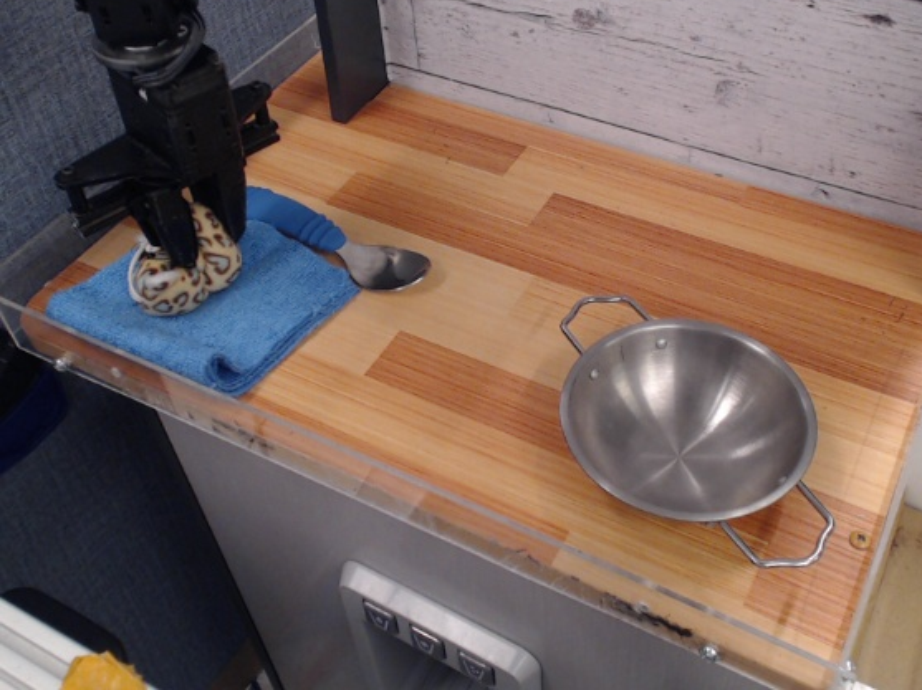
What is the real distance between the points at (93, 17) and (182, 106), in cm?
4.7
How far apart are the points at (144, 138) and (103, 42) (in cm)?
4.3
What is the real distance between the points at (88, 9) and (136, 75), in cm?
3.0
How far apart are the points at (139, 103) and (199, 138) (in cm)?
2.7
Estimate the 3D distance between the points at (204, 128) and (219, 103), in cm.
1.2
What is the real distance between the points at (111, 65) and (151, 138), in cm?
3.4
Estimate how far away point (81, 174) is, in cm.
41.2
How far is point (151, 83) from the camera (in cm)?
38.7
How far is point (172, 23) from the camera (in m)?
0.401
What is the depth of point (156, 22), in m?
0.390
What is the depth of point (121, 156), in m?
0.421
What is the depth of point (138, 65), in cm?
39.2
